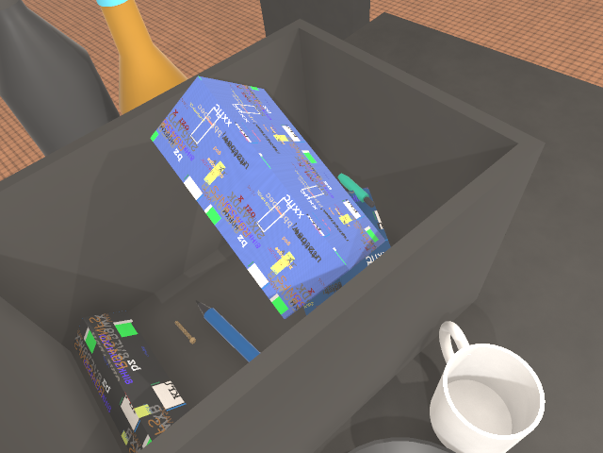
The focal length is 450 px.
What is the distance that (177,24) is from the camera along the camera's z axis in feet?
7.575

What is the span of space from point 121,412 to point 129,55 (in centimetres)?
31.9

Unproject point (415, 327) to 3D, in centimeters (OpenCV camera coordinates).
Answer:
(9.4, 8.5, 38.1)

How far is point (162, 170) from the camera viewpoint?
1.398ft

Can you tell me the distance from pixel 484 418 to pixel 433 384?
0.050 metres

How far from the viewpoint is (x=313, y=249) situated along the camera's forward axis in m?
0.297

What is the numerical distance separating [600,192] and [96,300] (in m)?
0.593

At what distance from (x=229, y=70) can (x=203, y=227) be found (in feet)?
0.600

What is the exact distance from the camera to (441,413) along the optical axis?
0.374 metres

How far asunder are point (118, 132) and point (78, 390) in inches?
9.69

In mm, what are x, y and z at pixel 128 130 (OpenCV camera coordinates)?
(-147, -81, 378)

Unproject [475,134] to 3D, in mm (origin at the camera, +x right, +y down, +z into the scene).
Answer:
(128, -68, 340)

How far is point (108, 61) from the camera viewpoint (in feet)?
7.067

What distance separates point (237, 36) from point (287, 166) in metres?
2.070

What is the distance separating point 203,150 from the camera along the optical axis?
31.9 cm

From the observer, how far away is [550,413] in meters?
0.412

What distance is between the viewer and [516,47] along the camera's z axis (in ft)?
6.209

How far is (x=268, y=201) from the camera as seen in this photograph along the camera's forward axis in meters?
0.305
